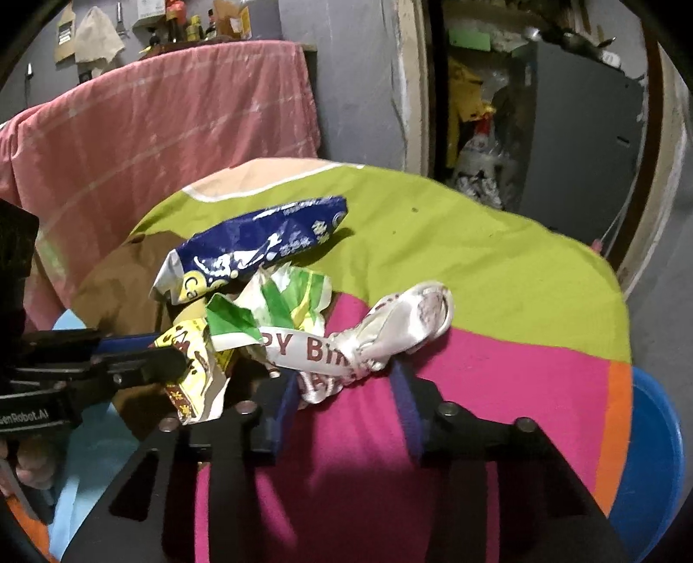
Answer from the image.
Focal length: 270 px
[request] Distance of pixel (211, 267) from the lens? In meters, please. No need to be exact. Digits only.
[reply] 0.16
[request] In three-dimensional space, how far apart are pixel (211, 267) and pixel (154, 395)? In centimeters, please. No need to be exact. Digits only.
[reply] 9
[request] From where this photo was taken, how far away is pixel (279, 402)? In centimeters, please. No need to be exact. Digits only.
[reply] 8
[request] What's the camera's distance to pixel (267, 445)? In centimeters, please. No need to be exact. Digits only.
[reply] 6
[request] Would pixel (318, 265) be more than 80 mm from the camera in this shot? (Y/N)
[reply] Y
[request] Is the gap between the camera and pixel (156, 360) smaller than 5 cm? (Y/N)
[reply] N
